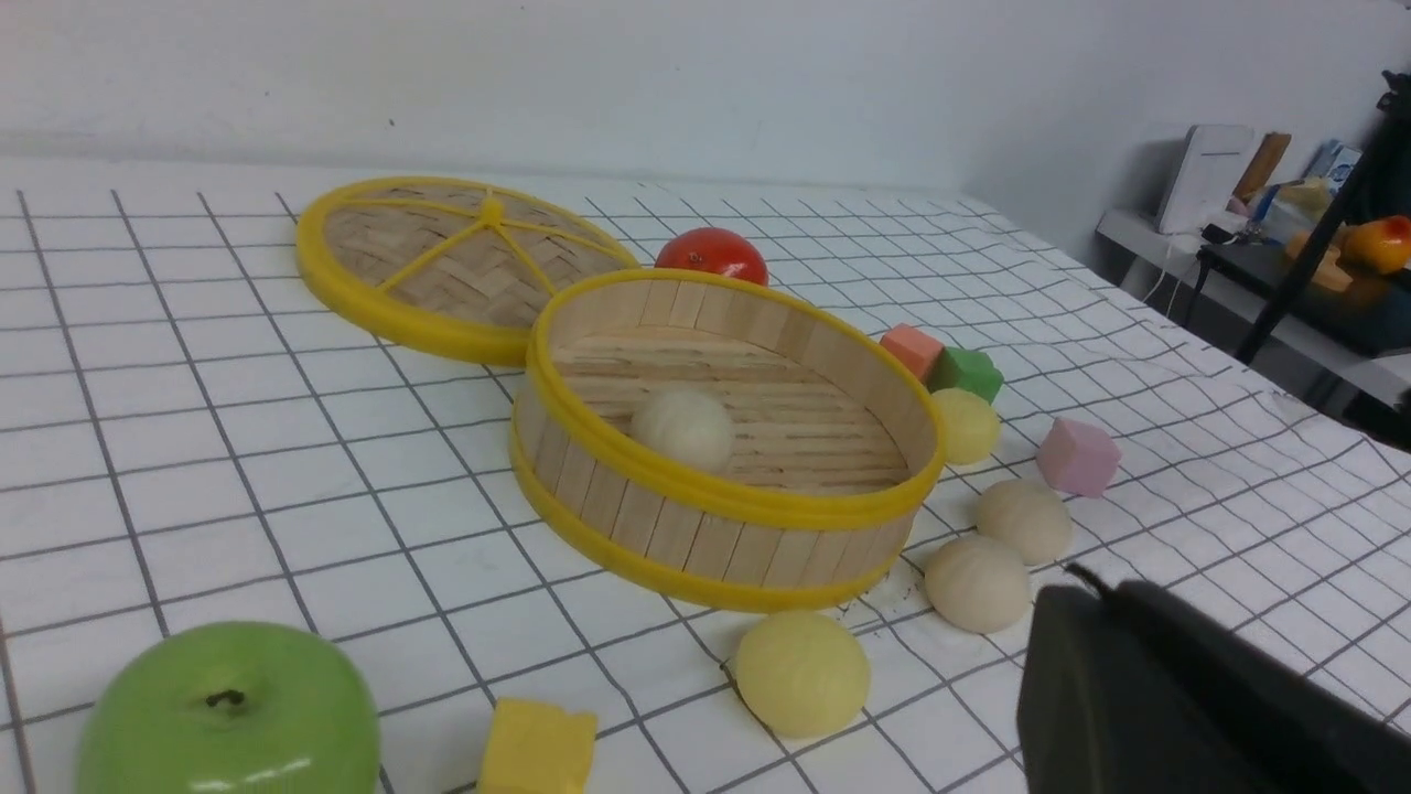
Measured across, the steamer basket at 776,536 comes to 7.7 in.
